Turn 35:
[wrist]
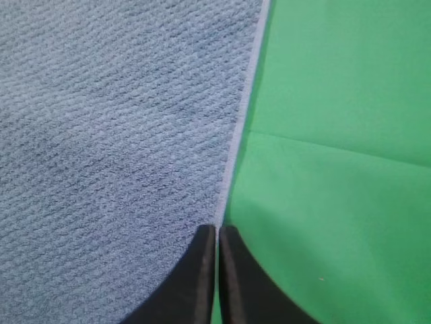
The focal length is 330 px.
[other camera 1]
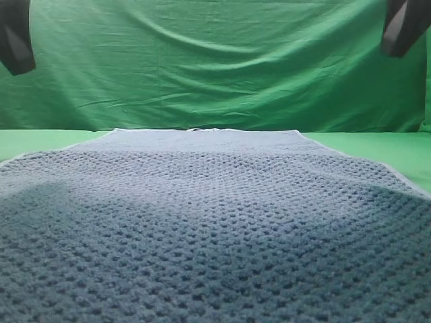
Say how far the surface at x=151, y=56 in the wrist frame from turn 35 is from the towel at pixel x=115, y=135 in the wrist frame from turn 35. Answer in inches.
3 inches
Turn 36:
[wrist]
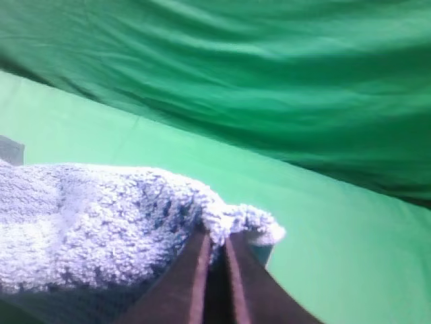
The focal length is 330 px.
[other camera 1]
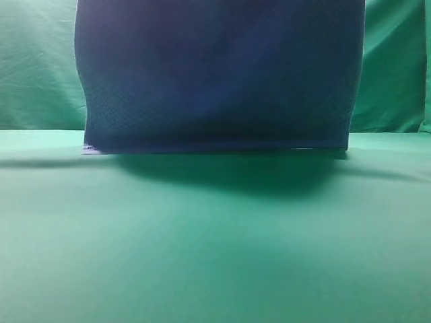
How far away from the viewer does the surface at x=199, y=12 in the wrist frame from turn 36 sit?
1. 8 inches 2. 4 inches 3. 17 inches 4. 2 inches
3.
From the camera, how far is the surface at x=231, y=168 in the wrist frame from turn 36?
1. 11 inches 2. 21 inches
2.
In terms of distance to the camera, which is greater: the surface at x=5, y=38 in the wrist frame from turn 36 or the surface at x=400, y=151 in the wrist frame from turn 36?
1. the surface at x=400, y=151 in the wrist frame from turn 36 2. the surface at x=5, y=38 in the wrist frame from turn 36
2.
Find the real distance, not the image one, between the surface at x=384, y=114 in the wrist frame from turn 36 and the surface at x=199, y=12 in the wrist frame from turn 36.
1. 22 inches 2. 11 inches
2.
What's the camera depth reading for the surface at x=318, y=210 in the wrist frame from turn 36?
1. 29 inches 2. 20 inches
2.
